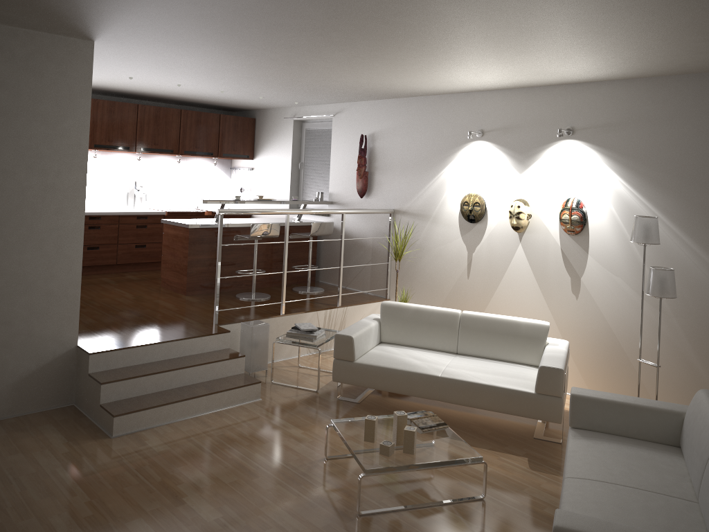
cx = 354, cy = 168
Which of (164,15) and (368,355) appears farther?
(368,355)

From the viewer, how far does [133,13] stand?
3.78m

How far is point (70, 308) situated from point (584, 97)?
15.2 feet

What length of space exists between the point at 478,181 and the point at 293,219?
2841 millimetres

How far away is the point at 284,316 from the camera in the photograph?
6.03 m

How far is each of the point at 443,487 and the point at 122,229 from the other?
222 inches

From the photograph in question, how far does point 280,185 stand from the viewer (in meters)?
8.74

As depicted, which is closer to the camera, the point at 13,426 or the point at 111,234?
the point at 13,426

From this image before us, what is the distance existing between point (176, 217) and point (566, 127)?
5.36m

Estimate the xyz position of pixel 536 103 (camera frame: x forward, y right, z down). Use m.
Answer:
(5.79, 1.74, -0.62)

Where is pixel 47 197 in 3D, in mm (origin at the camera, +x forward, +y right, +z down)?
(4502, -2280, 209)

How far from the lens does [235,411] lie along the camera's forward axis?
467 centimetres

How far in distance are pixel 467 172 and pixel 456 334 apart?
6.02 ft

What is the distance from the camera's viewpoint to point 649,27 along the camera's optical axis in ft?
11.5

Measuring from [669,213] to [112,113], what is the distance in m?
6.43

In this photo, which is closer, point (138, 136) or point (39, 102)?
point (39, 102)

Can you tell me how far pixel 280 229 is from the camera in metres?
7.55

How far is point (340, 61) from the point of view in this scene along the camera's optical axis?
5.04 meters

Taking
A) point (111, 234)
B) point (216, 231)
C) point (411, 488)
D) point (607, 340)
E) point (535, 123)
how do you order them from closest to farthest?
point (411, 488) < point (607, 340) < point (535, 123) < point (216, 231) < point (111, 234)

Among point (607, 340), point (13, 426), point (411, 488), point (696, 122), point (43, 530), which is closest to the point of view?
point (43, 530)

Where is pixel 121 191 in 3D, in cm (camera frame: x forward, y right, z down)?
(851, -327, 32)

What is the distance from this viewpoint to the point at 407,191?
22.8 feet

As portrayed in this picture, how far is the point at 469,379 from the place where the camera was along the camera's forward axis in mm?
4534
